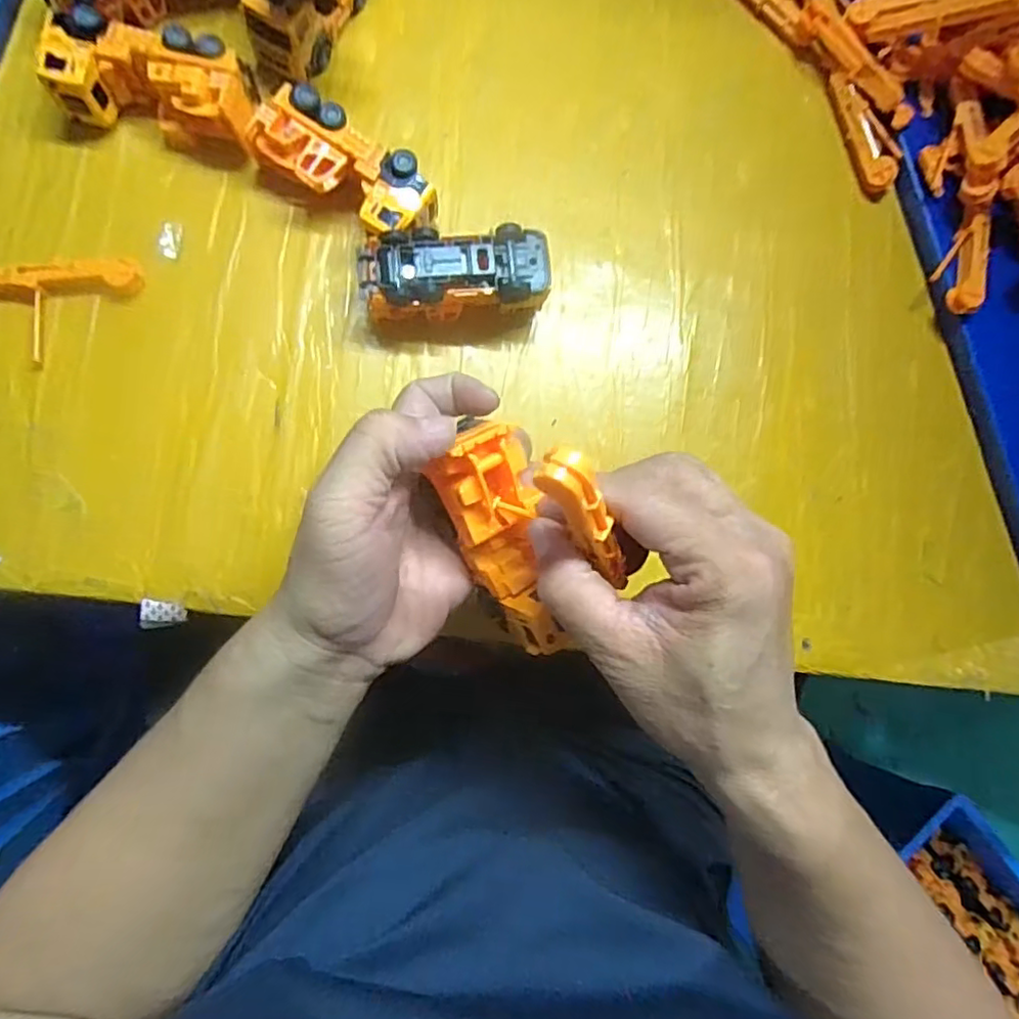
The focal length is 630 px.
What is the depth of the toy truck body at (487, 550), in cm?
26.8
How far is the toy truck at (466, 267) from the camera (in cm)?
35.9
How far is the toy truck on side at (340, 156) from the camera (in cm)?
35.8
